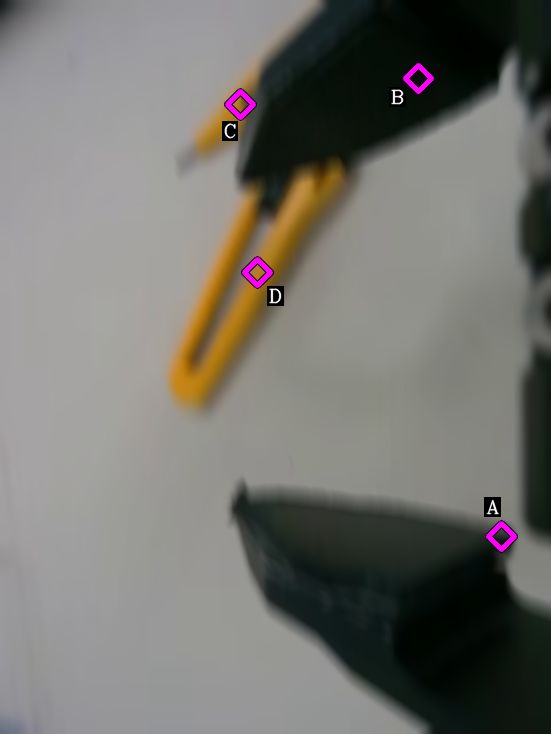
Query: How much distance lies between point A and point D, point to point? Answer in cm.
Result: approx. 15.2 cm
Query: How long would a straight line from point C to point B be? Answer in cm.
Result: approx. 16.8 cm
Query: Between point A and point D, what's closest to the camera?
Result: point A
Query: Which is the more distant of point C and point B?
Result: point C
